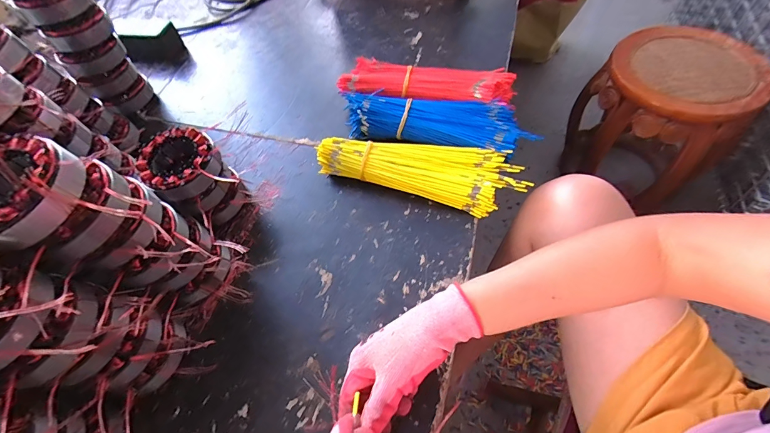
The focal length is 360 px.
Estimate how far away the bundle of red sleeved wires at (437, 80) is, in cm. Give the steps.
Opposite edges: (338, 79), (515, 92)
Physical size ≈ 27.9 cm
Apparent size = √((515 − 338)² + (92 − 79)²) = 177 px
Distance from the camera = focal length × physical size ÷ apparent size = 360 × 27.9 ÷ 177 = 56.7 cm
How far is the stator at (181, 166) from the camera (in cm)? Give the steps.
Opposite edges: (136, 163), (223, 163)
Physical size ≈ 10.4 cm
Apparent size = 223 − 136 = 87 px
Distance from the camera = focal length × physical size ÷ apparent size = 360 × 10.4 ÷ 87 = 43.0 cm
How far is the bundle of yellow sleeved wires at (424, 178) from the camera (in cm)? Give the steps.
Opposite edges: (320, 167), (533, 185)
Physical size ≈ 29.1 cm
Apparent size = √((533 − 320)² + (185 − 167)²) = 214 px
Distance from the camera = focal length × physical size ÷ apparent size = 360 × 29.1 ÷ 214 = 49.0 cm
